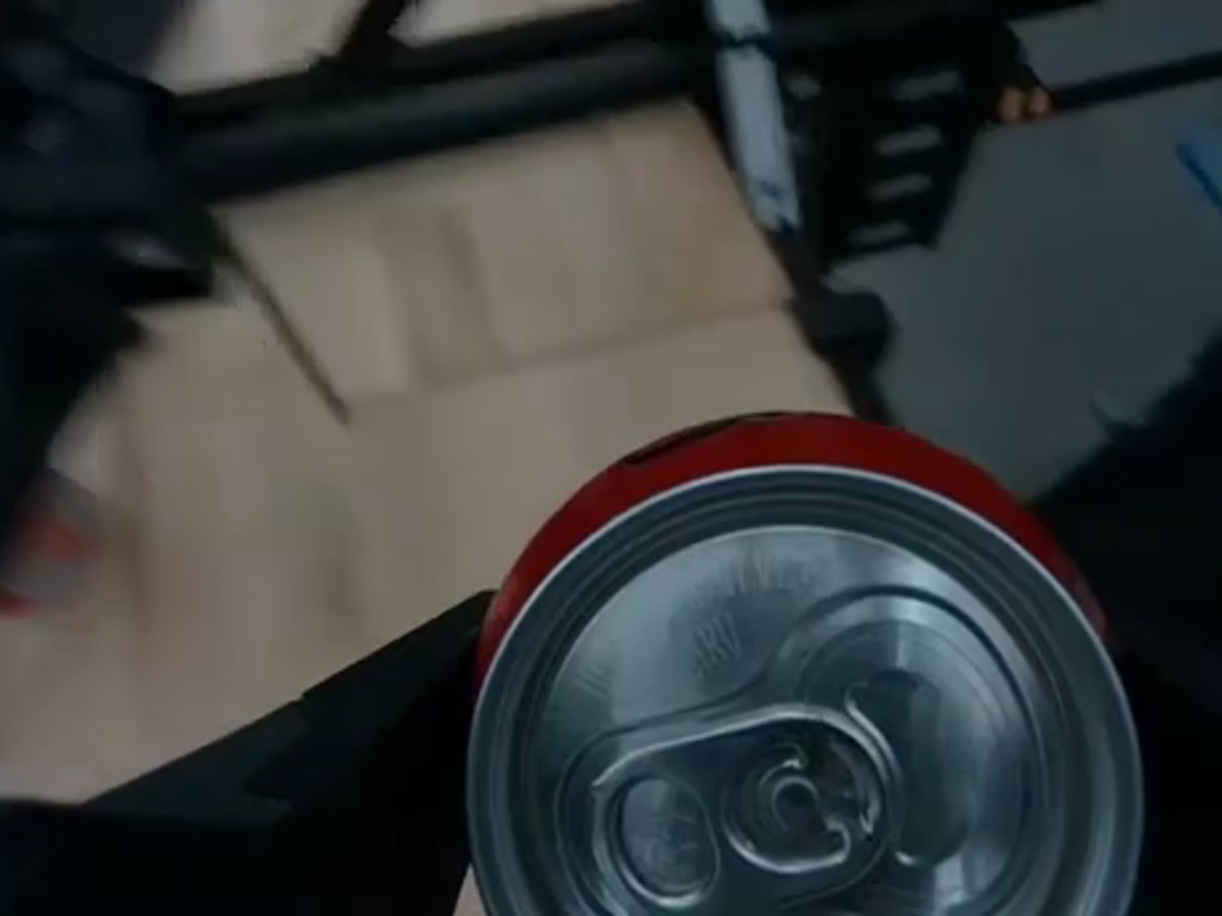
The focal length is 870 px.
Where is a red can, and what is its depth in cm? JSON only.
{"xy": [805, 701], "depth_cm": 6.9}
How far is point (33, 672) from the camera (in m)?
0.355
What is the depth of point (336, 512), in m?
0.389
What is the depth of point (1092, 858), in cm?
6.9
